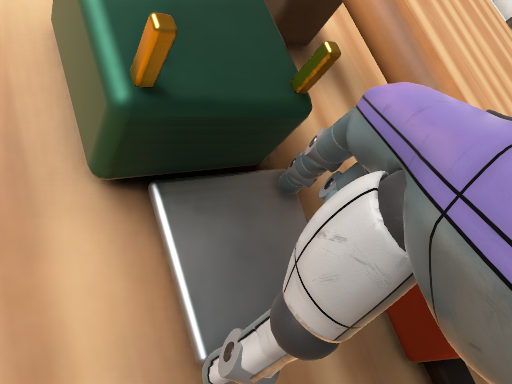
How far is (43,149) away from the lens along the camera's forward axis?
0.168m

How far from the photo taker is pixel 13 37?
7.28 inches

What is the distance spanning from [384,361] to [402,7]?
201 millimetres

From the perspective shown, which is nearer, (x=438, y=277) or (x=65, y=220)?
(x=438, y=277)

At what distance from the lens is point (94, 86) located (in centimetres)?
14.2

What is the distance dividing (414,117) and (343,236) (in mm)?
35

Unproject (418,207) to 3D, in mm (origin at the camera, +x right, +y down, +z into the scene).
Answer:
(32, 3, 73)

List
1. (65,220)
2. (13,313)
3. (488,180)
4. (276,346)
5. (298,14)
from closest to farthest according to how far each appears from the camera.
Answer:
(488,180) < (276,346) < (13,313) < (65,220) < (298,14)

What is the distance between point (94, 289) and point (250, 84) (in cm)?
10.8

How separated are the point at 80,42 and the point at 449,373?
0.252 metres

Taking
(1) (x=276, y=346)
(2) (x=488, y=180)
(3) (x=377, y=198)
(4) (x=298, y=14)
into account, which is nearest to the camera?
(2) (x=488, y=180)

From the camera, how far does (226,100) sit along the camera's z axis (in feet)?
0.505

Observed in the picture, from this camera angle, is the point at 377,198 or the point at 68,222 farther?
the point at 68,222

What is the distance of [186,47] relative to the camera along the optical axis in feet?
0.507

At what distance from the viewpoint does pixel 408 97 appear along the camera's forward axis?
0.349ft

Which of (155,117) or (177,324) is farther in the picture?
(177,324)

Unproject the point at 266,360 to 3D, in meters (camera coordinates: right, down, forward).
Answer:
(0.003, 0.054, 0.120)

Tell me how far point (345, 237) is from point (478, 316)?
3.4 cm

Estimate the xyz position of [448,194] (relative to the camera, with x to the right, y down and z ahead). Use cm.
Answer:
(3.5, 0.0, 6.8)

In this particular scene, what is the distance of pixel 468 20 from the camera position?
0.583m

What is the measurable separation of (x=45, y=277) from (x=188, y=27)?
0.117 meters

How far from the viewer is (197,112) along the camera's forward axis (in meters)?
0.147

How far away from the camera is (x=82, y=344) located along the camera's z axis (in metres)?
0.143
